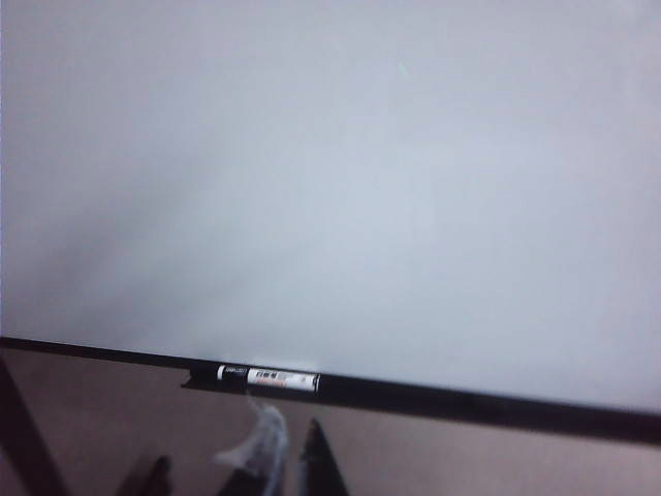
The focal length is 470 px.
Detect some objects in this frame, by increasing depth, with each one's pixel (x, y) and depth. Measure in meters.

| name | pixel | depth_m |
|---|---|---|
| whiteboard | [460, 195] | 0.381 |
| whiteboard marker | [234, 375] | 0.485 |

